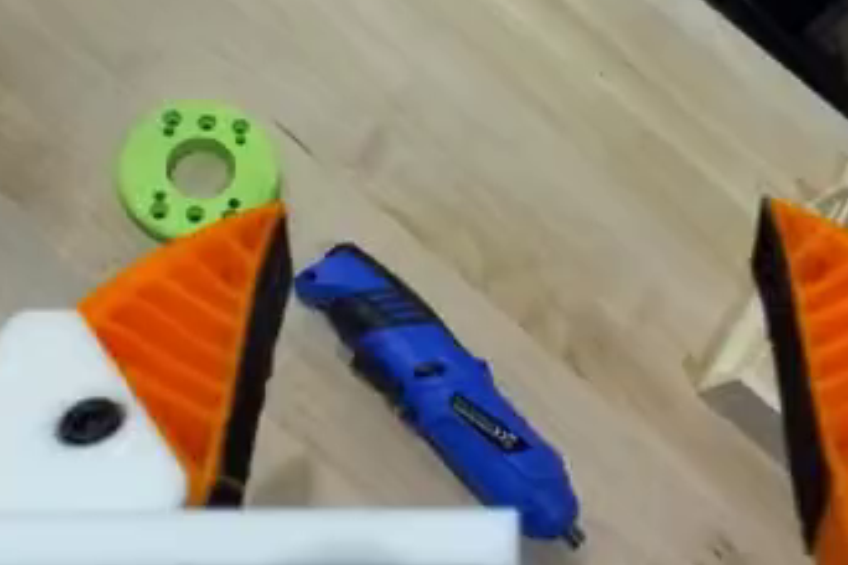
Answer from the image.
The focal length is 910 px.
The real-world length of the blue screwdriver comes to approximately 218 millimeters.
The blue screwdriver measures 54 millimeters across.
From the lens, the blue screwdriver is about 494 millimeters away.
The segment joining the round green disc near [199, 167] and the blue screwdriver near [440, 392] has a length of 196 millimeters.
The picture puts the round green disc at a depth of 539 millimeters.
